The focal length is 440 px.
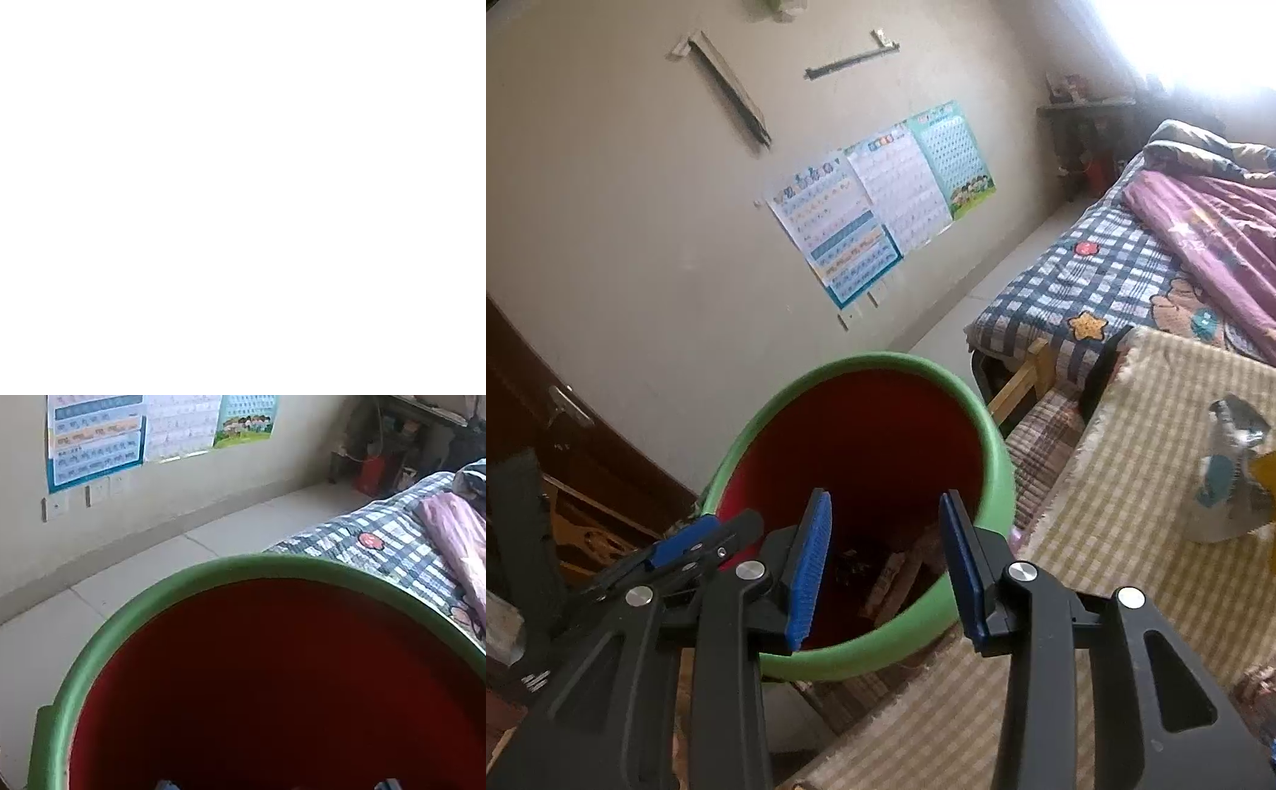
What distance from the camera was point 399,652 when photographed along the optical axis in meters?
0.25

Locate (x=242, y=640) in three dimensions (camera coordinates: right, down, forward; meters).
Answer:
(0.000, 0.028, 0.251)

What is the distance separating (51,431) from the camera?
1.19 metres

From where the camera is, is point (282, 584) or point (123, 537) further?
point (123, 537)

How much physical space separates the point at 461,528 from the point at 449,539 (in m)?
0.11

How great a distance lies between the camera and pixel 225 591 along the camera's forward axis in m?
0.23

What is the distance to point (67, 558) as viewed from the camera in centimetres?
150.8

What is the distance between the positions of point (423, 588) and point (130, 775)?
0.98 m

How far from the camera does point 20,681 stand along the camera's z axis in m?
1.19

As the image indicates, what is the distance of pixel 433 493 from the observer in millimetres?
1619

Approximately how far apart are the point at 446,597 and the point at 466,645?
907 mm

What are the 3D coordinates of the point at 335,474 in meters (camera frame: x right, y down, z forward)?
(0.591, -0.802, 2.780)

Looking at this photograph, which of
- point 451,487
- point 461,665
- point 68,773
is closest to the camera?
point 68,773

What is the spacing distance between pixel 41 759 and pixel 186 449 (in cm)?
171.3

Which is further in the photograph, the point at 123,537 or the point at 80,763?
the point at 123,537

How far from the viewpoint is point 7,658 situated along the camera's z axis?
1.25m

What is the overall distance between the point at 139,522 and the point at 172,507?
18.0 centimetres

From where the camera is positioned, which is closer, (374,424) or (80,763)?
(80,763)

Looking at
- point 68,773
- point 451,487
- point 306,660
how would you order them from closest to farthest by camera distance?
point 68,773 → point 306,660 → point 451,487

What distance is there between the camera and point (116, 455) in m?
1.45

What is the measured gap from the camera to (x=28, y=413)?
3.573ft

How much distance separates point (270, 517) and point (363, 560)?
1206mm

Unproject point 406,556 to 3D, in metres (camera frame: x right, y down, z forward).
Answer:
(0.447, -0.111, 1.146)
